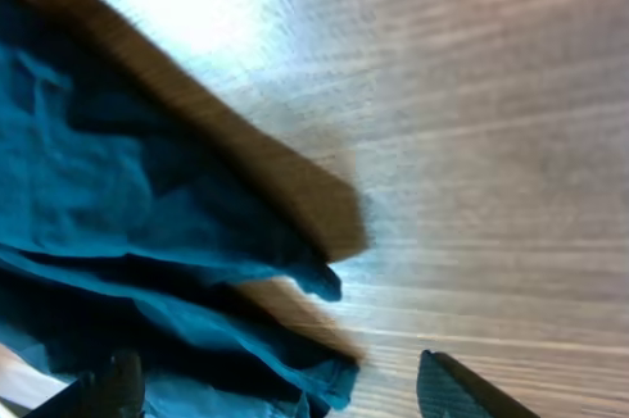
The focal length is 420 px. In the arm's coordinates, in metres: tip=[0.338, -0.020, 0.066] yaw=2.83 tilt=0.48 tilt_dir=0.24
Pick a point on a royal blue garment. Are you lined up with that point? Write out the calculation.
Royal blue garment: at (76, 228)
Where the gripper would land: (377, 191)
Gap right in the image ≈ -0.100 m
Gap up in the image ≈ -0.014 m
Image right, in the arm's axes = (cos(yaw), sin(yaw)) = (cos(2.83), sin(2.83)) = (-0.952, 0.307)
Image up, in the arm's axes = (-sin(yaw), cos(yaw)) = (-0.307, -0.952)
Move = gap right × image right + gap up × image up = -0.100 × (-0.952, 0.307) + (-0.014) × (-0.307, -0.952) = (0.099, -0.017) m
Target = tip + move = (0.338, -0.020) + (0.099, -0.017) = (0.437, -0.037) m
Length of the move = √(0.099² + (-0.017)²) = 0.100 m
Lined up (within 0.02 m)? 0.100 ≥ 0.02, so no
